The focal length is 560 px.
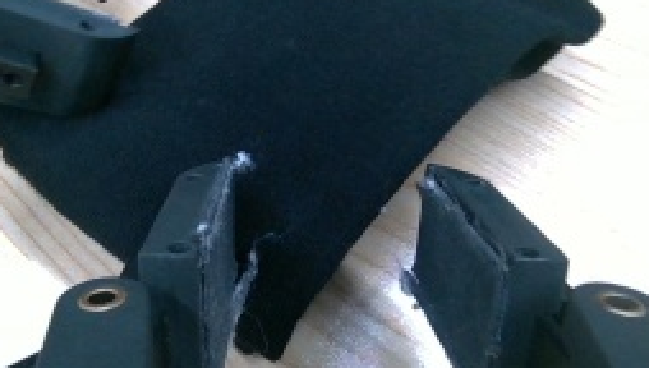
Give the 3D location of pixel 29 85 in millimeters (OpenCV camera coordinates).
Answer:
(-60, -20, 108)

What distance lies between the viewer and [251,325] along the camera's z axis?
0.097 meters

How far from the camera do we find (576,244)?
13.1cm

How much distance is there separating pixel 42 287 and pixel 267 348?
5.6cm

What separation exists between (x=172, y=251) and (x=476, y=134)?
10.2 cm

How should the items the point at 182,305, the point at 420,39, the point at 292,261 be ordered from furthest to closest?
1. the point at 420,39
2. the point at 292,261
3. the point at 182,305

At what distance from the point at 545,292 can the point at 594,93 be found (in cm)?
10.5

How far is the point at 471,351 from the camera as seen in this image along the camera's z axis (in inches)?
3.01

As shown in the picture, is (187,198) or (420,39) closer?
(187,198)

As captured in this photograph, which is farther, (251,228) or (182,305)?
(251,228)

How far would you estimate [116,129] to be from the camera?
0.117 metres

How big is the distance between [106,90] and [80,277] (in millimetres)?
44

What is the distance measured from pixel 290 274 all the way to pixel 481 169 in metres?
0.070

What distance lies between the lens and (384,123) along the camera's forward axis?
0.110 m

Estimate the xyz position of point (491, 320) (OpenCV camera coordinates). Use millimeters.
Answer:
(21, 17, 71)

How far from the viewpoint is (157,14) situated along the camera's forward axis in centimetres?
13.1

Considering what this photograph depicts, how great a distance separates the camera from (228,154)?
10.1 cm

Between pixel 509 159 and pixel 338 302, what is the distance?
5.8 centimetres

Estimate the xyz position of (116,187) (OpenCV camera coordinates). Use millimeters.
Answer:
(-39, 1, 102)

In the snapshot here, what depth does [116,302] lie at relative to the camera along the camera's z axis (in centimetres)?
6.2

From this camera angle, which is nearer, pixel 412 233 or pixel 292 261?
pixel 292 261

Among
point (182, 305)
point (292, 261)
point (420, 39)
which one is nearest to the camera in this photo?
point (182, 305)

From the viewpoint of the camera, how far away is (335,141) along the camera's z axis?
0.105 m
